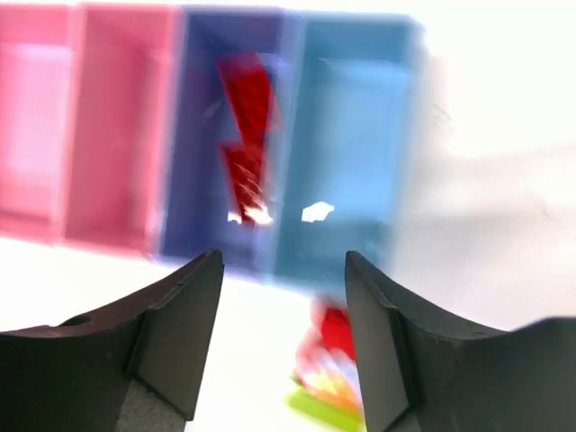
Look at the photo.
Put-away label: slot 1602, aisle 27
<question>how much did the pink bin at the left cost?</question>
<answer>I can't tell the price of the pink bin from a photo.</answer>
<question>What lateral offset separates the light blue bin at (351, 135) from the gripper's fingertips in inches? Leave out the unit. Count right as positive.</question>
<answer>1.9</answer>
<question>Need depth of the light blue bin at (351, 135) from the camera. (in inches) Leave out the unit.</question>
<answer>10.8</answer>
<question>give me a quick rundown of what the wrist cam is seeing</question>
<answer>Two dark gripper fingers reach in from the bottom corners over a bright white surface. Ahead of them is a row of pink and blue open bins, one holding some red items, and a colorful packet-like item lies between the fingers. The picture is blurry and overexposed.</answer>
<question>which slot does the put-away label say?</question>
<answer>The label says slot 1602.</answer>
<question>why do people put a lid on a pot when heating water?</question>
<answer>A lid traps heat and steam, so the water boils faster.</answer>
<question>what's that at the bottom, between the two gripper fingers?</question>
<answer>It's a blurry red, white and lime-green item, possibly a small packet.</answer>
<question>Give the horizontal offset in the image from the fingertips to the periwinkle bin at (202, 118). (in inches) Leave out the unit. Use signs: + is right.</question>
<answer>-2.8</answer>
<question>Report the depth value at the periwinkle bin at (202, 118). (in inches) Leave out the unit.</question>
<answer>11.1</answer>
